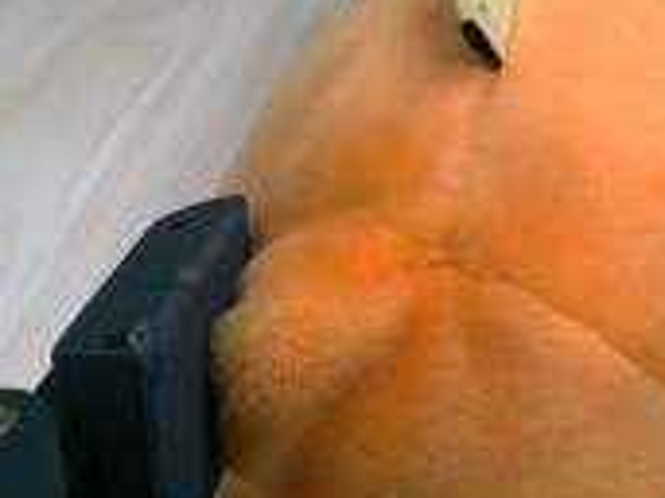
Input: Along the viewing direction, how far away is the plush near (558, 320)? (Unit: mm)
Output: 76
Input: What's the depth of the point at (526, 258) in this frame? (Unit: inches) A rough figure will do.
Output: 3
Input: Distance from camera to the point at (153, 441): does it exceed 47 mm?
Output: yes
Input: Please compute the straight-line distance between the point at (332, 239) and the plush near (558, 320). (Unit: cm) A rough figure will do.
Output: 2
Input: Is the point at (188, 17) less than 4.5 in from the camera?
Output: no
